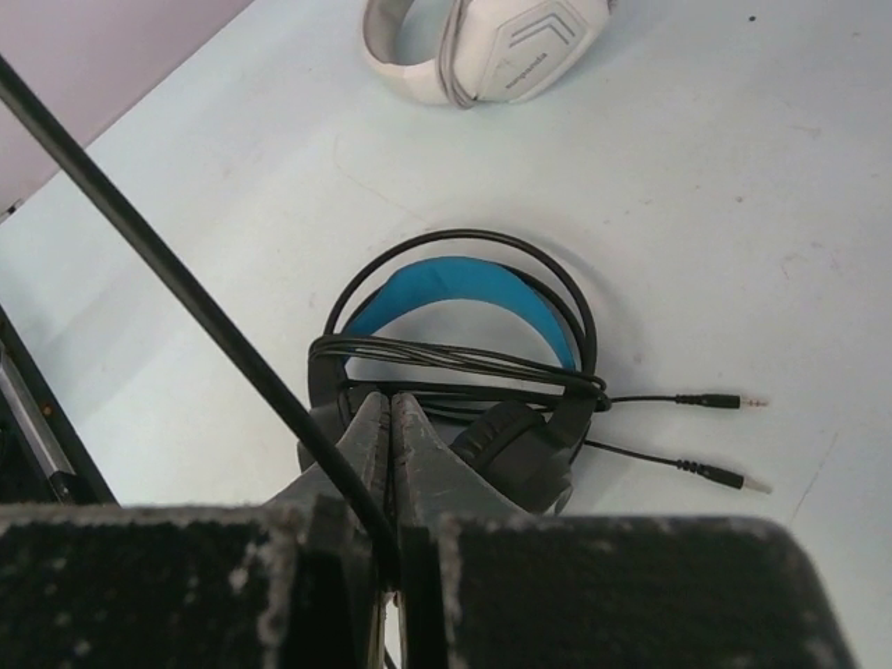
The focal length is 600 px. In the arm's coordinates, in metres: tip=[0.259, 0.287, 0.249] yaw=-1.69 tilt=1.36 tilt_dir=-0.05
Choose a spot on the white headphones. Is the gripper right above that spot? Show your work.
White headphones: at (512, 41)
Where the gripper would land: (509, 539)
Error right in the picture ≈ 0.040 m
Error up in the picture ≈ 0.320 m
Picture right, in the arm's axes = (cos(yaw), sin(yaw)) = (cos(-1.69), sin(-1.69)) = (-0.119, -0.993)
Picture up, in the arm's axes = (-sin(yaw), cos(yaw)) = (0.993, -0.119)
Move = error right · picture right + error up · picture up = 0.040 · (-0.119, -0.993) + 0.320 · (0.993, -0.119) = (0.313, -0.078) m
Goal = tip + move = (0.259, 0.287) + (0.313, -0.078) = (0.572, 0.209) m
Distance to move = √(0.313² + (-0.078)²) = 0.323 m
Lined up (within 0.02 m)? 0.323 ≥ 0.02, so no
